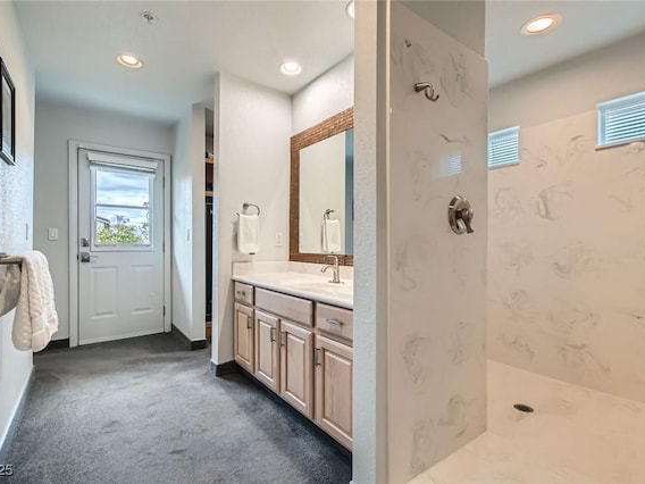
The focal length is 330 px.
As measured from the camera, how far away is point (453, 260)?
60.6 inches

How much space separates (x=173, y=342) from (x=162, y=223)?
1375mm

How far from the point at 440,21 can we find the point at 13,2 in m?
2.30

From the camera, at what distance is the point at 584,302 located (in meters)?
2.40

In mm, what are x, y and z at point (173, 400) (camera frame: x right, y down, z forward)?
(-1027, 1086, 2255)

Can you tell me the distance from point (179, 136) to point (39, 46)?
1.49m

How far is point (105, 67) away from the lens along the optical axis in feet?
8.39

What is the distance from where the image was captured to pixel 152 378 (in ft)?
8.55

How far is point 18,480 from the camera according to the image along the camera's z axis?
57.9 inches

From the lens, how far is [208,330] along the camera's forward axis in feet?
12.0

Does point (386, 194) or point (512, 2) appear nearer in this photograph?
point (386, 194)

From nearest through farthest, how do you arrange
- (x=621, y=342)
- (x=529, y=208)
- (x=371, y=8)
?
(x=371, y=8) < (x=621, y=342) < (x=529, y=208)

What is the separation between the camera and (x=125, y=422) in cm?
197

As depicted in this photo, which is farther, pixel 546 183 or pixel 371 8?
pixel 546 183

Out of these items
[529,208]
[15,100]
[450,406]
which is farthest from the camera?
[529,208]

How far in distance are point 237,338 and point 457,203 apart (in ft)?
6.39

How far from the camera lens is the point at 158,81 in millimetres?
2787

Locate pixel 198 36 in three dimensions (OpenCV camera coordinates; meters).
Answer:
(-0.82, -1.35, 2.18)

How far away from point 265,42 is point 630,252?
9.08 ft

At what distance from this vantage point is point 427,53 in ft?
4.61

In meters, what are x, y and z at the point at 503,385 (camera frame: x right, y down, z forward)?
(1.30, 1.03, 2.45)

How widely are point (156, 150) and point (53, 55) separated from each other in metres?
1.51
